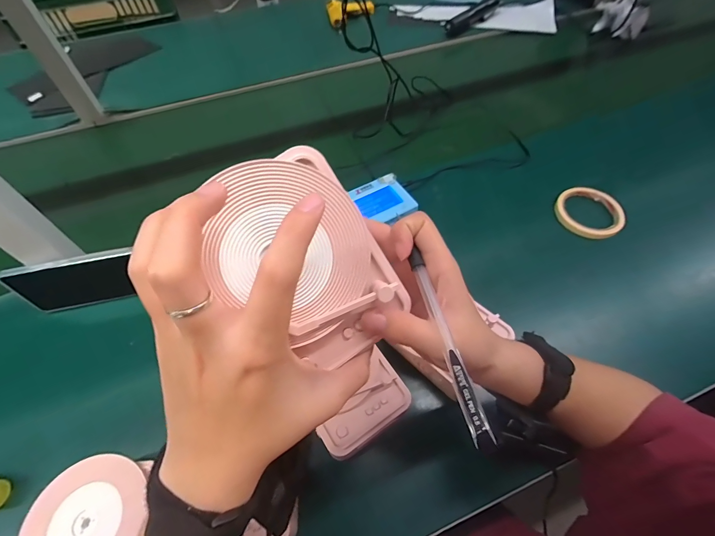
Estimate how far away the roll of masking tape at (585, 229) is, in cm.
52.6
